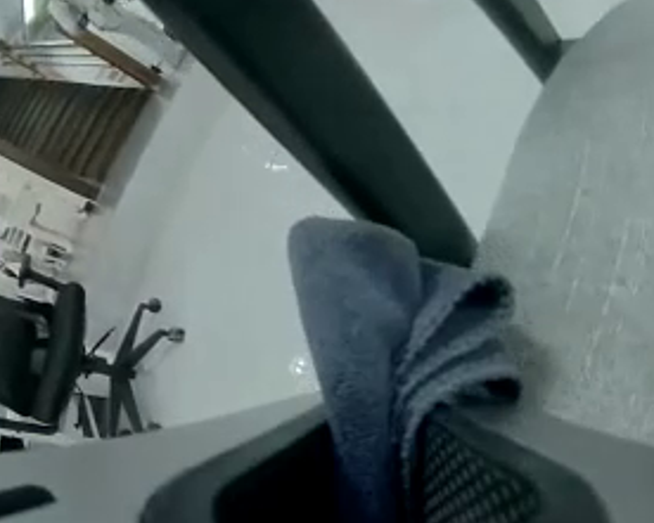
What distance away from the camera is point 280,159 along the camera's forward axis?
1.341 meters

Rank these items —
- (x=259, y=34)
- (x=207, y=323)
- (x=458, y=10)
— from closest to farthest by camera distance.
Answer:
(x=259, y=34), (x=458, y=10), (x=207, y=323)

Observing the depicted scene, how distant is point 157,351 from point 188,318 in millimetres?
285

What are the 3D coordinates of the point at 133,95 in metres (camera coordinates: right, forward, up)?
(-2.215, 3.576, 1.783)

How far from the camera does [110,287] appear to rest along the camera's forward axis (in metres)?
2.049

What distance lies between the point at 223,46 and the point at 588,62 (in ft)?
0.582

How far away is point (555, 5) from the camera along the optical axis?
644 millimetres

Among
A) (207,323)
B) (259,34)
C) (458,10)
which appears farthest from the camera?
(207,323)

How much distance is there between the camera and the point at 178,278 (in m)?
1.641

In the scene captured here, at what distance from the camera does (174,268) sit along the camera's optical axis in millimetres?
1728

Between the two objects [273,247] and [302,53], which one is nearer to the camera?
[302,53]

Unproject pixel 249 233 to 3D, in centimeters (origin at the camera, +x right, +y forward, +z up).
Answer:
(-28.1, 130.0, 10.1)

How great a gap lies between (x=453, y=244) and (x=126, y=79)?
4.687m

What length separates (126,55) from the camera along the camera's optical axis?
3.181 metres

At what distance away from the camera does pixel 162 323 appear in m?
1.622

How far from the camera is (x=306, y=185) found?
3.780ft

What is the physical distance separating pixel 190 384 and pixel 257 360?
0.401 metres

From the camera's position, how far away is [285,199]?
3.983 feet

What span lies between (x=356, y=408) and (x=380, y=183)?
0.072 meters

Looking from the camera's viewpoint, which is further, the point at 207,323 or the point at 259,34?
the point at 207,323

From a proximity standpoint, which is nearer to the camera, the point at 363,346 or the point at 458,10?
the point at 363,346

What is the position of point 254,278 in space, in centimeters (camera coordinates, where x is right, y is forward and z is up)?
(-23.7, 117.9, -5.6)

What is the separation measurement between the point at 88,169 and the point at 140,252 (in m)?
2.020
